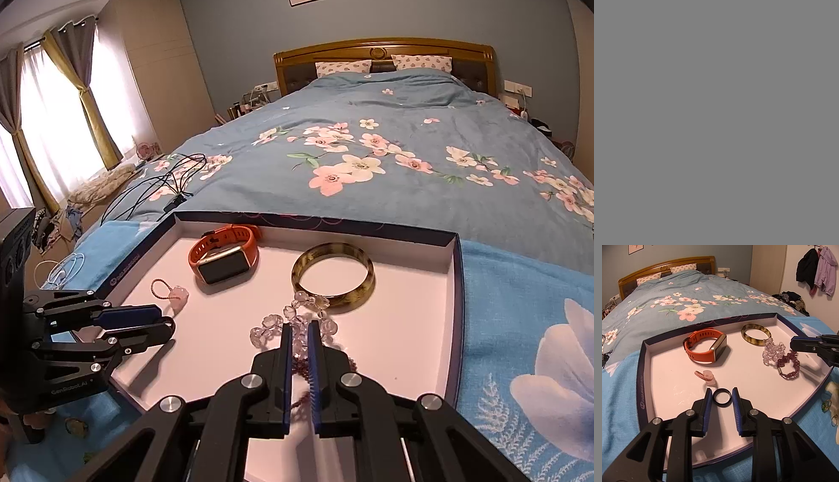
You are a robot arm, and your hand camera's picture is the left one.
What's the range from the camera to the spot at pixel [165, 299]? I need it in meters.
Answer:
The spot at pixel [165, 299] sits about 0.214 m away.
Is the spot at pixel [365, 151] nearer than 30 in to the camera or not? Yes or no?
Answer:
yes
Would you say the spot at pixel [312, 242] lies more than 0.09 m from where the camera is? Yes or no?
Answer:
yes
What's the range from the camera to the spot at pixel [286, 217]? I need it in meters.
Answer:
Somewhere near 0.225 m.
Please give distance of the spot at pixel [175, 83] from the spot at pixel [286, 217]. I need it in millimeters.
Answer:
Estimated: 2719 mm.
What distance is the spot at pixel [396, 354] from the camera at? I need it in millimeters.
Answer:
The camera is 136 mm from the spot at pixel [396, 354].
